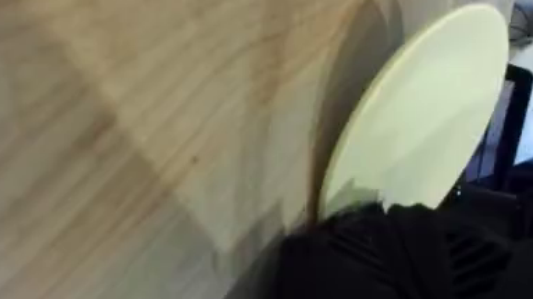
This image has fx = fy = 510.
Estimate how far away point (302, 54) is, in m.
0.144
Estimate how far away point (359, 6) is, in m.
0.176
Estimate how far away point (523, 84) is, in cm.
124.8
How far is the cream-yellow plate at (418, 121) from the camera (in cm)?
17.8
